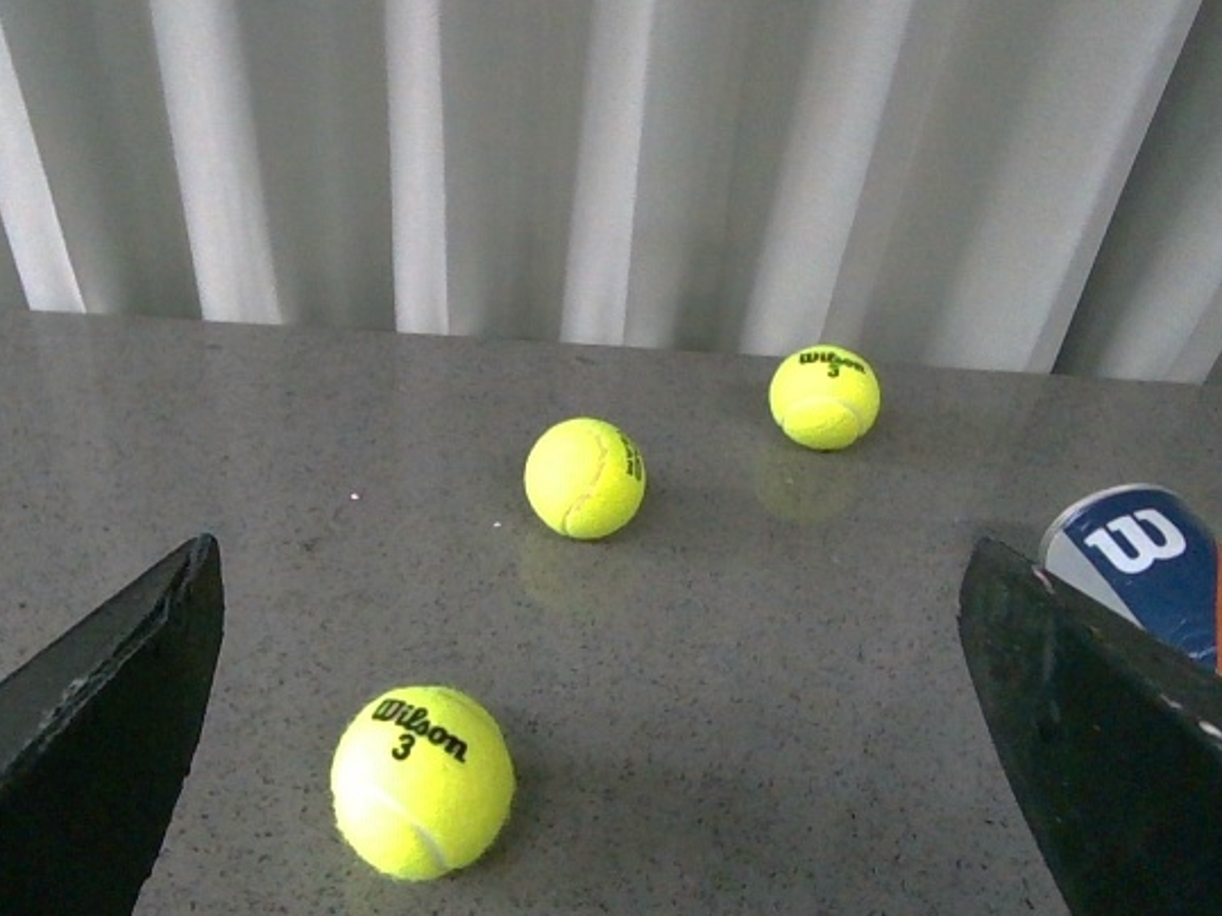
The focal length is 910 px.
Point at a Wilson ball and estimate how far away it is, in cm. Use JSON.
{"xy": [422, 783], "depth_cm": 31.3}
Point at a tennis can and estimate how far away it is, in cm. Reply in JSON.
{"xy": [1136, 558], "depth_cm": 35.9}
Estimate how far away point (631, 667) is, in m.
0.430
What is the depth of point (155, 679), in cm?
8.3
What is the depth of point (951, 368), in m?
0.712
